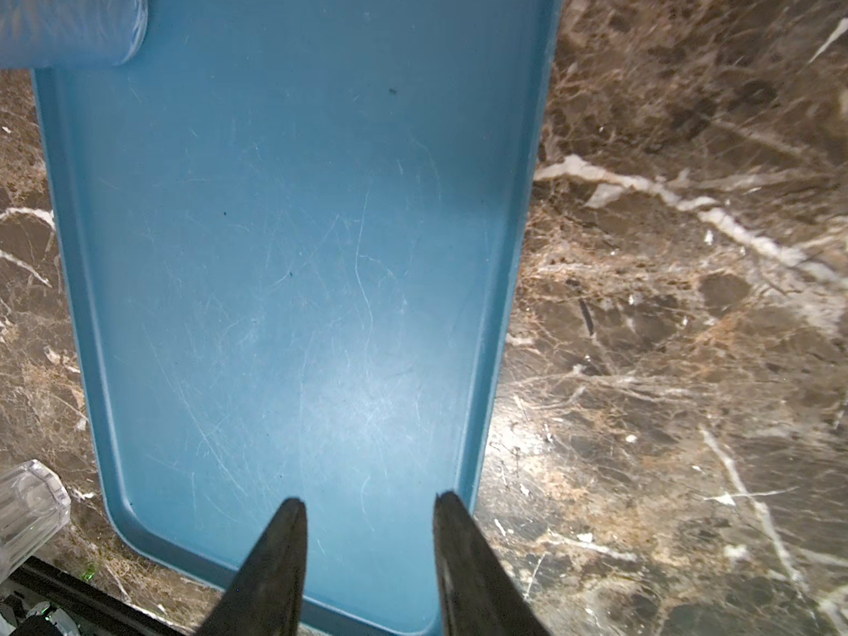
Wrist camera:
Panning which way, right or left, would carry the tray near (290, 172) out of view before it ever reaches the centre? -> right
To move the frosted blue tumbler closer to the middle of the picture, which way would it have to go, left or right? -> right
